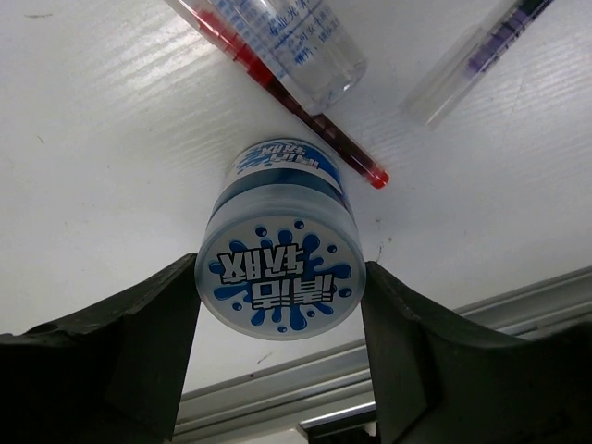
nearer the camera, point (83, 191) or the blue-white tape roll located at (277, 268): The blue-white tape roll located at (277, 268).
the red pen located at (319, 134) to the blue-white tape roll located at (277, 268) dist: 78 mm.
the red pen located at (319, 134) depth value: 172 mm.
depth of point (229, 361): 268 mm.
